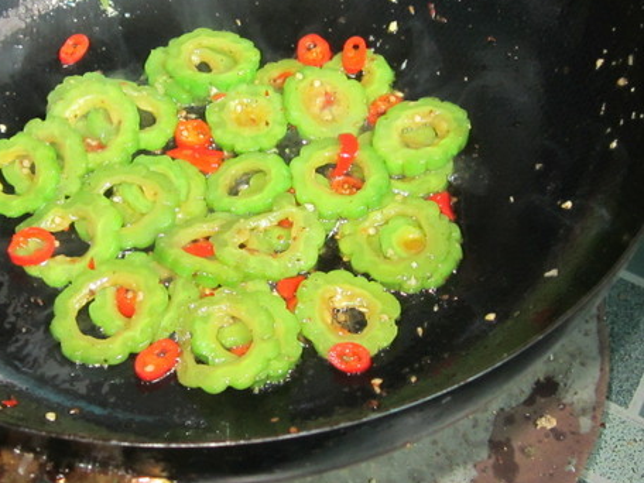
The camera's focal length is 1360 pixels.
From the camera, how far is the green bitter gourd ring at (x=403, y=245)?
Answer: Approx. 54.4 centimeters
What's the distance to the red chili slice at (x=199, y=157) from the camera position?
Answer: Approx. 58.2 centimeters
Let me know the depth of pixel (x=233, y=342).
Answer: Approx. 52.3 centimeters
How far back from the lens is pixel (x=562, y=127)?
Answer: Approx. 54.8 centimeters
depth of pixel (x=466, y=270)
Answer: Approx. 53.9 centimeters
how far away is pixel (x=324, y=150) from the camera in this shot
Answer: Approx. 57.0 centimeters
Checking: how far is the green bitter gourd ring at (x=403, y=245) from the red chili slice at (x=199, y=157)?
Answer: Approx. 9.7 centimeters
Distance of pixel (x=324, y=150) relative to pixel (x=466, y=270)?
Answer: Approx. 8.0 centimeters
